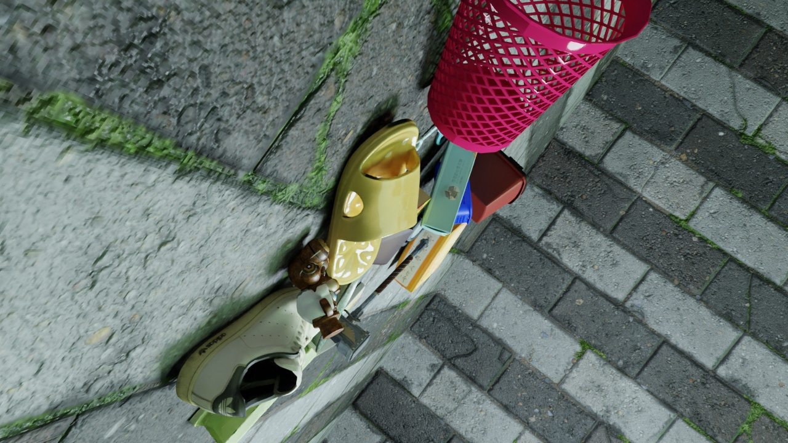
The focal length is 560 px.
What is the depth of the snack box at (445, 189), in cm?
95.4
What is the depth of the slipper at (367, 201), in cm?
71.2
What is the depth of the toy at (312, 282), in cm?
69.9
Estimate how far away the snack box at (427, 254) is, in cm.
131.7
